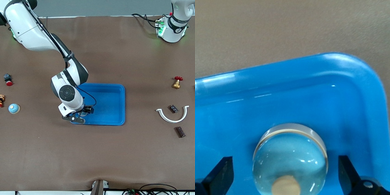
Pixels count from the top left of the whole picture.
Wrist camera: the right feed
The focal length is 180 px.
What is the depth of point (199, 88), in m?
0.123
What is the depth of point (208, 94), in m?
0.125
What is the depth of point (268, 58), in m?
0.148
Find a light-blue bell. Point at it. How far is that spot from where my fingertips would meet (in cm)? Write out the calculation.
Where the fingertips would meet: at (285, 159), depth ~ 16.4 cm
Light-blue bell: at (289, 163), depth ~ 12.4 cm
Forward = object depth - fingertip depth = 12.4 - 16.4 = -4.0 cm
Right of the fingertips ~ 0.5 cm
Down from the fingertips ~ -1.1 cm
Total distance = sqrt(forward**2 + right**2 + down**2) = sqrt((-4.0)**2 + 0.5**2 + (-1.1)**2) = 4.2 cm
